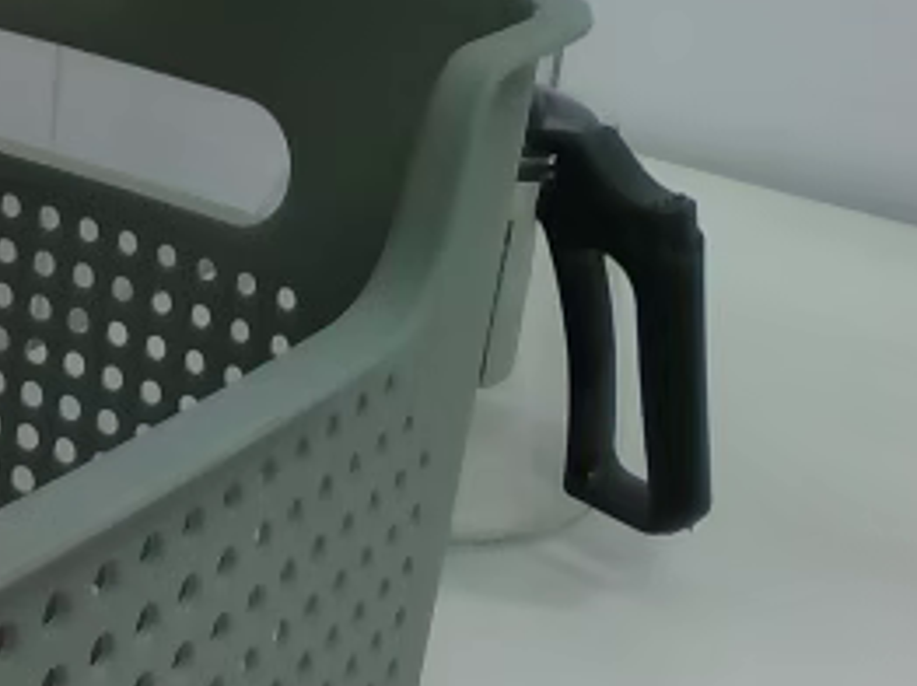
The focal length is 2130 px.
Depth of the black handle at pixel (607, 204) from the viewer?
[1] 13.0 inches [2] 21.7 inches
[2] 21.7 inches
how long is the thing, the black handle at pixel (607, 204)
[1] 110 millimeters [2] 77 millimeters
[1] 110 millimeters
